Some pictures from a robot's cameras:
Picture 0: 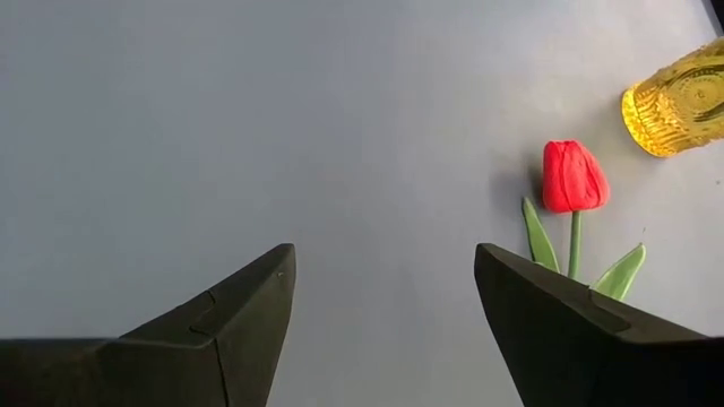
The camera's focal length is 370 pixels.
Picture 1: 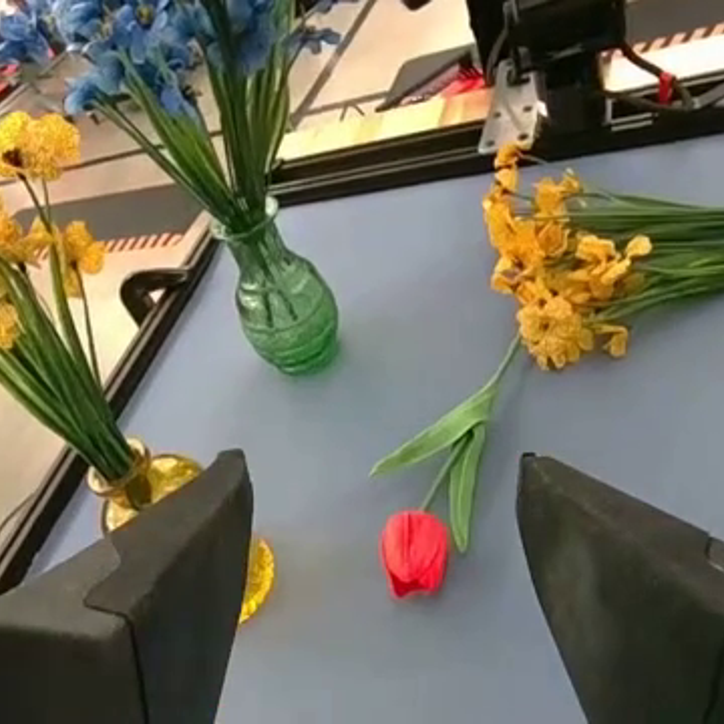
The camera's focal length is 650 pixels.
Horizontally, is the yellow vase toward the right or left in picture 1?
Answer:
left
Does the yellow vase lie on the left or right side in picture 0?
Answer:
right
